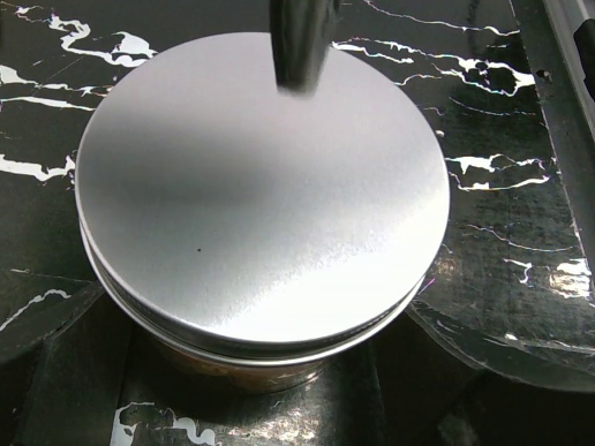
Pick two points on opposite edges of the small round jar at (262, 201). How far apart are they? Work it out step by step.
Physical size ~ 8.3 cm
Opposite edges: (161, 53), (359, 341)
Apparent size = sqrt((359 - 161)**2 + (341 - 53)**2) = 349 px
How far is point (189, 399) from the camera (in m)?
0.14
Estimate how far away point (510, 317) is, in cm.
16.1
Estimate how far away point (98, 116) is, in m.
0.10
